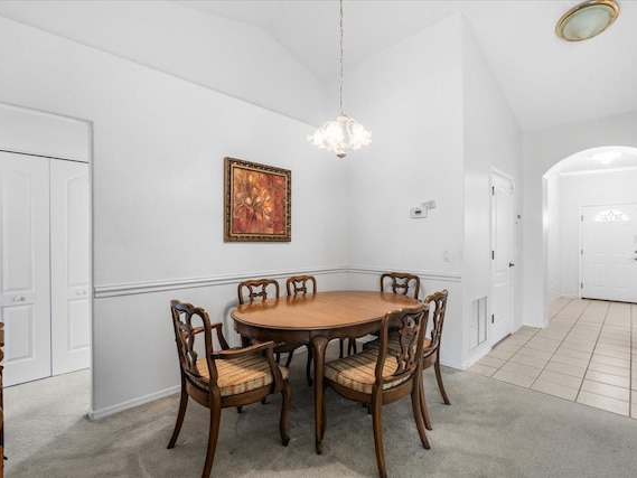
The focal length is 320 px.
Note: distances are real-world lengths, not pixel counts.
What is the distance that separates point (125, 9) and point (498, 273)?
4.59 m

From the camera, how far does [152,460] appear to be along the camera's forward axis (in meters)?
1.86

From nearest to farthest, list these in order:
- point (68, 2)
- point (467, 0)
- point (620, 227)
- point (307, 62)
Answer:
point (68, 2)
point (467, 0)
point (307, 62)
point (620, 227)

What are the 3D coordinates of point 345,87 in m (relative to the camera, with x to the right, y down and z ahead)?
(0.34, -1.95, 4.11)

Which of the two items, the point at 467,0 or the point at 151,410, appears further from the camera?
the point at 467,0

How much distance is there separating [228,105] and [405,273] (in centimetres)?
250

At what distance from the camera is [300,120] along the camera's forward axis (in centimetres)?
385

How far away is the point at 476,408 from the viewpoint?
2405mm

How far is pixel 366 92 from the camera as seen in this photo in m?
3.92

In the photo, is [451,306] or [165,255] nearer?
[165,255]

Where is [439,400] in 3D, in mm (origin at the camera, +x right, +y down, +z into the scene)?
(961, 1283, 2538)

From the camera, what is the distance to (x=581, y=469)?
1769 millimetres

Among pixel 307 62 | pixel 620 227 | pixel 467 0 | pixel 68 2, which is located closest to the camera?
pixel 68 2

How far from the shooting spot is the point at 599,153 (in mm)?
4764

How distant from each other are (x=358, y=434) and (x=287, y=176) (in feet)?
8.51

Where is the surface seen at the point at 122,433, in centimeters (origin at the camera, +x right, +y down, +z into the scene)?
(-131, 130, 212)

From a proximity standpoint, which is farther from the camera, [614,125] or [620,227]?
[620,227]

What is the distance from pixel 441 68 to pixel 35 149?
13.1 ft

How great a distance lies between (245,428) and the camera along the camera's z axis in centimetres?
218

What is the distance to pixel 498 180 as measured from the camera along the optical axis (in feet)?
13.0

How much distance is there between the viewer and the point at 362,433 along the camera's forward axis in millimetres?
2112

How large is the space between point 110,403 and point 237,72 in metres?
3.13

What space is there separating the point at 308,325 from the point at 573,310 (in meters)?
6.02
